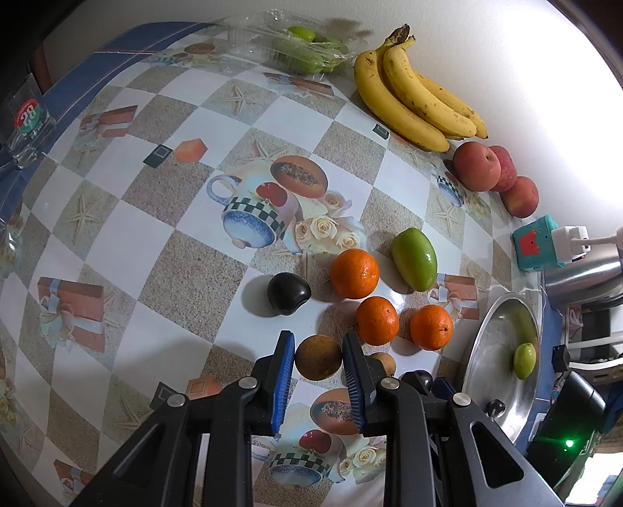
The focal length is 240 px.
How wide should I open the fingers to get around the dark cherry at (288, 291)? Answer: 0.027 m
Now determine: the green fruit at (412, 249) or the brown round fruit at (319, 354), which is farther from the camera? Answer: the green fruit
